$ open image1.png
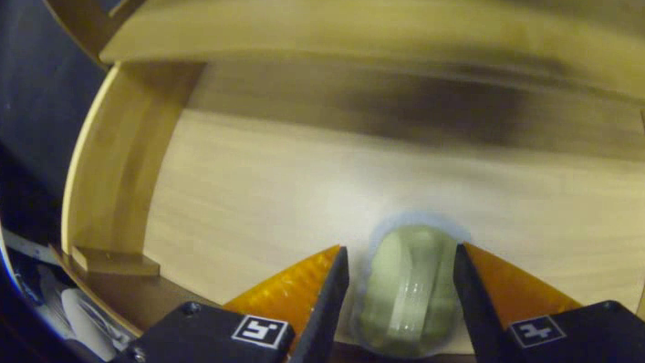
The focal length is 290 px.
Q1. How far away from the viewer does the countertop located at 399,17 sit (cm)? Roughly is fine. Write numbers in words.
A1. Twelve centimetres

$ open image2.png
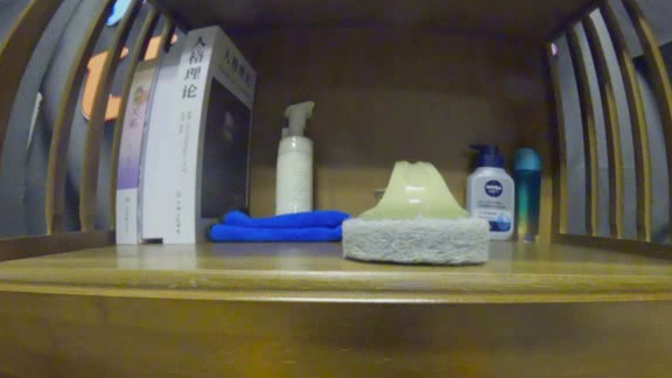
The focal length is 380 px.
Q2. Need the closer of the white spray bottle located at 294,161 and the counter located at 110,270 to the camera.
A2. The counter

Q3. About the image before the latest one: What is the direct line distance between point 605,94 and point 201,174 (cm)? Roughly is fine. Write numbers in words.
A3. Thirty centimetres

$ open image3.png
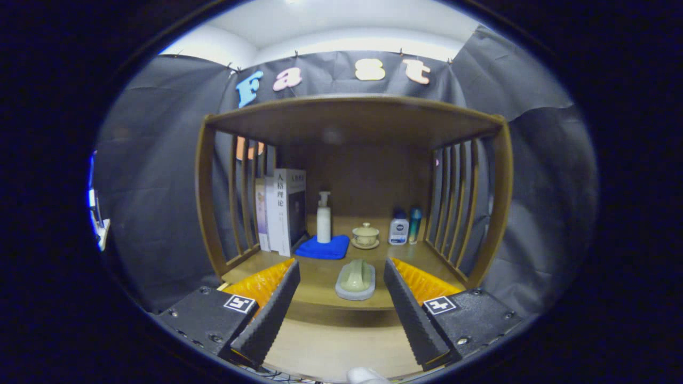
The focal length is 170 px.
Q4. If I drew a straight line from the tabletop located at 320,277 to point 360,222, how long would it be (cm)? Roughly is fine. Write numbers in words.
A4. Twenty-eight centimetres

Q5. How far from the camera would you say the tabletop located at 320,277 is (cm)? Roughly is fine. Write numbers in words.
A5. Thirty-four centimetres

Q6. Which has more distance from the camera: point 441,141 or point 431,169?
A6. Point 431,169

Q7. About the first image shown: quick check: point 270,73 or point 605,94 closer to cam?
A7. Point 605,94

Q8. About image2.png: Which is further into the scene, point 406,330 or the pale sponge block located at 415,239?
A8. The pale sponge block located at 415,239

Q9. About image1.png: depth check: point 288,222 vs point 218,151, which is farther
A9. Point 218,151

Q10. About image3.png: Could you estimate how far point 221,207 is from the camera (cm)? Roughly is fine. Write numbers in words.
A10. Ninety-seven centimetres

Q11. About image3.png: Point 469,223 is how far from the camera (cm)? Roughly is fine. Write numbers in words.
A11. Twenty-nine centimetres

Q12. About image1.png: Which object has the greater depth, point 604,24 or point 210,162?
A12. Point 210,162

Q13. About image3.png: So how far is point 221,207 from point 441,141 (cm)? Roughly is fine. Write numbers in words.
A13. One hundred thirty centimetres

